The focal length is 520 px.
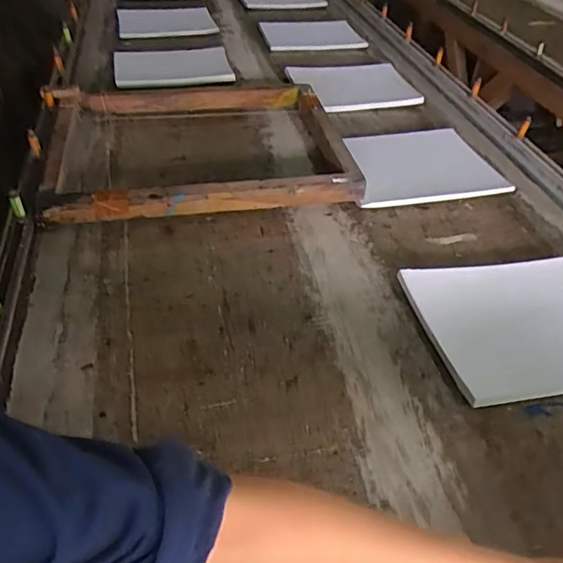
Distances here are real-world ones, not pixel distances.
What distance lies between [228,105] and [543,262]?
0.667m

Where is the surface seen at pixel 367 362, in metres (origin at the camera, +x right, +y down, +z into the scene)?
(0.104, 0.098, 0.627)

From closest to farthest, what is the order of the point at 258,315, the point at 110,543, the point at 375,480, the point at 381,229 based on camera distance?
the point at 110,543 → the point at 375,480 → the point at 258,315 → the point at 381,229

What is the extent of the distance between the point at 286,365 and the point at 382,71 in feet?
2.913

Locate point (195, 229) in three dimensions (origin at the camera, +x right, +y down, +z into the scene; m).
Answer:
(-0.132, -0.080, 0.798)

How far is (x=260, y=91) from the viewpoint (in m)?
1.068

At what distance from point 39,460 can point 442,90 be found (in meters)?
1.233

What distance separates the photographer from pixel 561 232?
84.8 cm

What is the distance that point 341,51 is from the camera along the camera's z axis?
1.390m

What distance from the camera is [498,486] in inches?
20.49

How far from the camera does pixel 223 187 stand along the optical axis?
0.803 m

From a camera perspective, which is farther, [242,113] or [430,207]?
[242,113]

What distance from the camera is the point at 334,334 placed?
65.4cm

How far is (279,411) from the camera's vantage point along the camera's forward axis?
1.853 ft

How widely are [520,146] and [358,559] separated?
88.8 cm

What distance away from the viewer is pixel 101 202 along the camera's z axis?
764 mm

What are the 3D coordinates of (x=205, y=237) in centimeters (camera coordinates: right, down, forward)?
(-11.5, -6.6, 77.9)

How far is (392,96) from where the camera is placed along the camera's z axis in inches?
45.33

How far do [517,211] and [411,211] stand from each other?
0.185m

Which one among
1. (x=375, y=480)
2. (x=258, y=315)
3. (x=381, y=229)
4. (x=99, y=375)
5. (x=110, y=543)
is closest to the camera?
(x=110, y=543)

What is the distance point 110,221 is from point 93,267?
0.091m

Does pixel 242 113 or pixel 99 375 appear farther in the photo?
pixel 242 113
